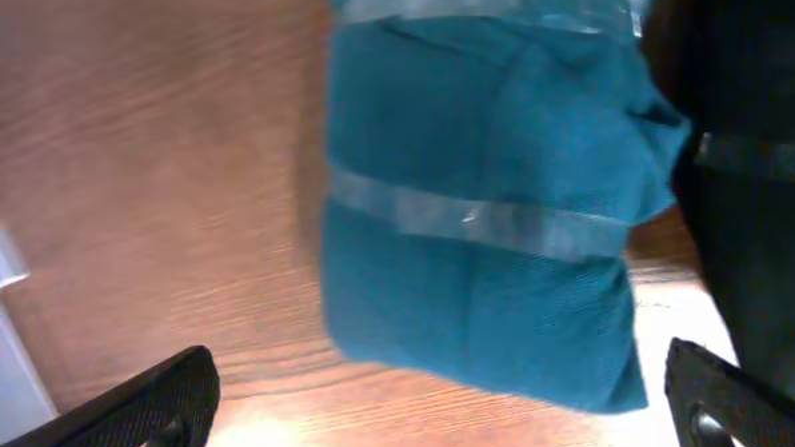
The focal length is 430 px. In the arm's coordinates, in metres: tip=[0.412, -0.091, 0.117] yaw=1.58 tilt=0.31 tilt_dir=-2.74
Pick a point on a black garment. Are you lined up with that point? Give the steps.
Black garment: at (768, 55)
Going straight down, the gripper lands at: (442, 289)
Error right in the picture ≈ 0.098 m
Error up in the picture ≈ 0.078 m
Picture right, in the arm's axes = (cos(yaw), sin(yaw)) = (cos(1.58), sin(1.58)) = (-0.009, 1.000)
Picture up, in the arm's axes = (-sin(yaw), cos(yaw)) = (-1.000, -0.009)
Move = error right × picture right + error up × picture up = 0.098 × (-0.009, 1.000) + 0.078 × (-1.000, -0.009) = (-0.079, 0.097) m
Target = tip + move = (0.412, -0.091) + (-0.079, 0.097) = (0.333, 0.006) m
Length of the move = √((-0.079)² + 0.097²) = 0.125 m
Lined up (within 0.02 m)? 0.125 ≥ 0.02, so no
